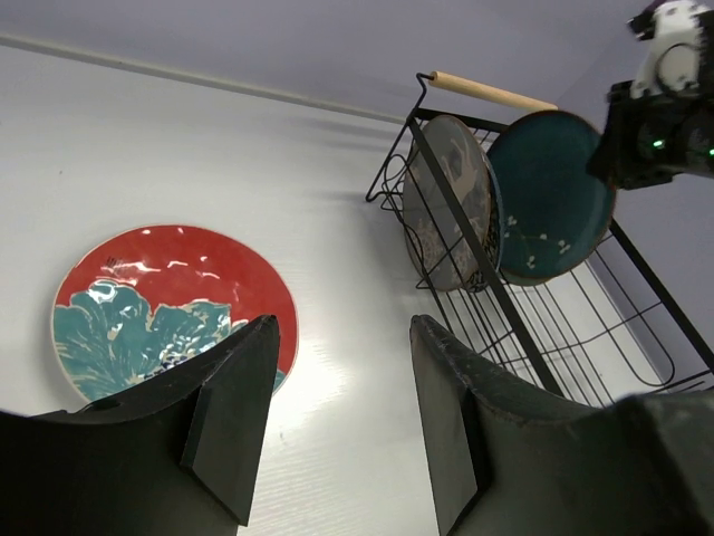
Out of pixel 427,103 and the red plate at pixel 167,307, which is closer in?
The red plate at pixel 167,307.
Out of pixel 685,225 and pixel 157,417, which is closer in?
Pixel 157,417.
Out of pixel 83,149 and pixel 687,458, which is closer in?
Pixel 687,458.
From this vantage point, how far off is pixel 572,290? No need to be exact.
762 mm.
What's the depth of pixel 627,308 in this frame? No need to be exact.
829 mm.
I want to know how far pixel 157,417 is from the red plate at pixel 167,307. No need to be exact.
373 mm.
